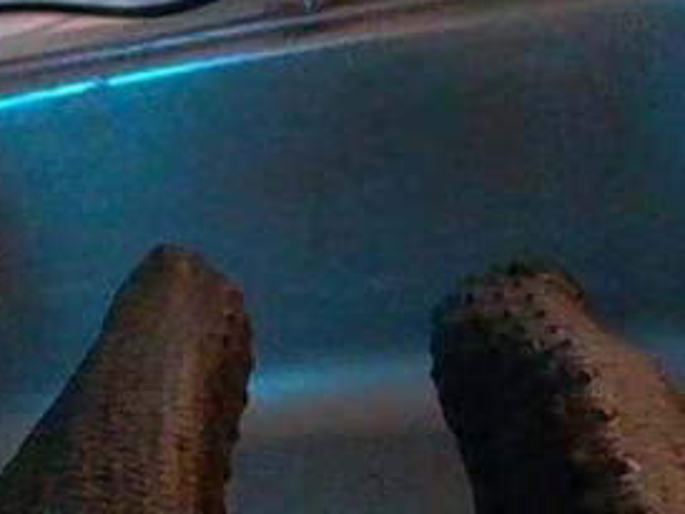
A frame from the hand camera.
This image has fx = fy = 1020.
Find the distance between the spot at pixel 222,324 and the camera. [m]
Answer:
About 0.091 m.
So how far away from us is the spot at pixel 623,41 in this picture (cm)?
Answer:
About 38.5 cm.
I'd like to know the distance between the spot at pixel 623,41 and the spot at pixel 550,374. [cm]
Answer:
About 33.2 cm.
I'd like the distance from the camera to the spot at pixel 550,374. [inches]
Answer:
About 3.1 in.
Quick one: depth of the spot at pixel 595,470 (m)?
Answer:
About 0.069 m.
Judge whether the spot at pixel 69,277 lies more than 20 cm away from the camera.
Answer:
Yep.
